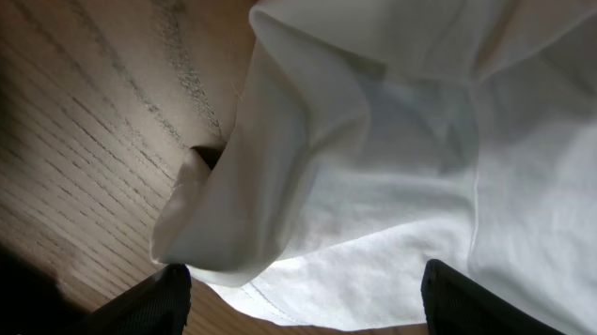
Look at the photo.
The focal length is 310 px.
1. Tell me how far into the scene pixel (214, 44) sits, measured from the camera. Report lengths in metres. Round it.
0.11 metres
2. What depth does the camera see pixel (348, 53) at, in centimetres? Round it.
11 centimetres
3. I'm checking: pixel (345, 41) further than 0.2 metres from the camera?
no
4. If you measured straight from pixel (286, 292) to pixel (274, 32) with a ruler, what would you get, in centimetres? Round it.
12 centimetres
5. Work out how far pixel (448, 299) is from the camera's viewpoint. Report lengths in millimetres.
78 millimetres
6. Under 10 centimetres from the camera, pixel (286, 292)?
no
